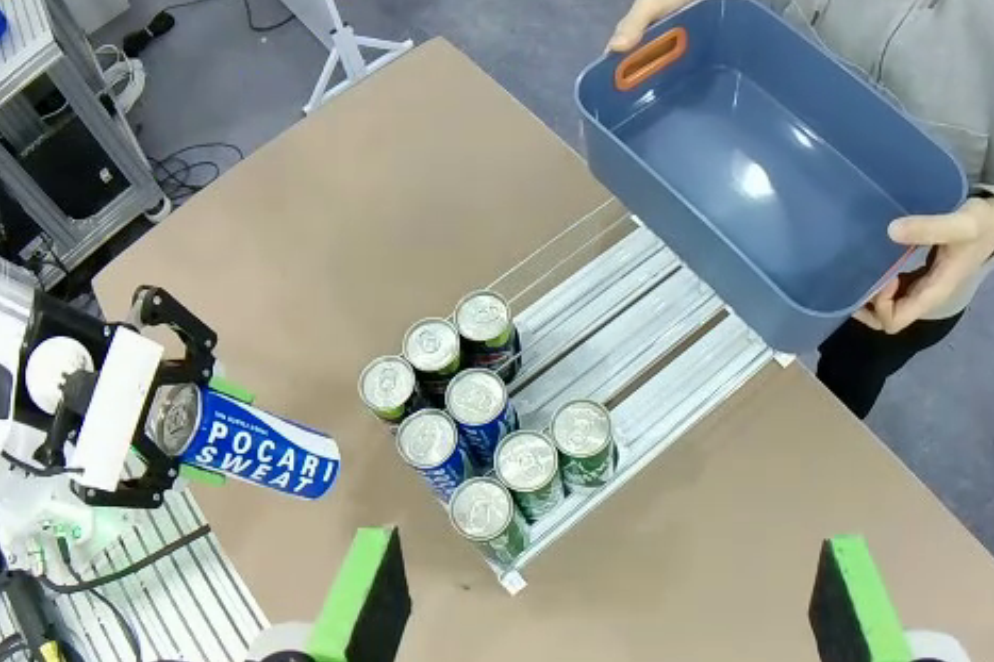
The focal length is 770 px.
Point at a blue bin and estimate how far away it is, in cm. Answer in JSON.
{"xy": [731, 130], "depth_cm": 66.6}
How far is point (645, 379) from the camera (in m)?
0.787
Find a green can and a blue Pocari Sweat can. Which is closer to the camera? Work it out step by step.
Green can: at (484, 518), depth ≈ 59.1 cm
Blue Pocari Sweat can: at (205, 428), depth ≈ 42.8 cm
Comparison: 42.8 < 59.1
Closer to the camera: blue Pocari Sweat can
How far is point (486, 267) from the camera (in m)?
0.852
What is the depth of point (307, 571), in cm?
71.2
